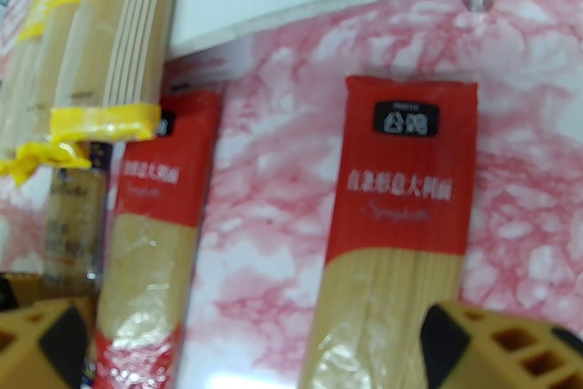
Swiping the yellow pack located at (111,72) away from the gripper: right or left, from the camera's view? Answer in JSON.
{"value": "left"}
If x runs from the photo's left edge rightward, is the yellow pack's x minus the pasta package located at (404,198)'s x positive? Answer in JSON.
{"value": "no"}
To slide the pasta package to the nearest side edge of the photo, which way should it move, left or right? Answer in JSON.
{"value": "right"}
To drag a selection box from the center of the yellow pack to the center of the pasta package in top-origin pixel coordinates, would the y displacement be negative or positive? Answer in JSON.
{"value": "positive"}
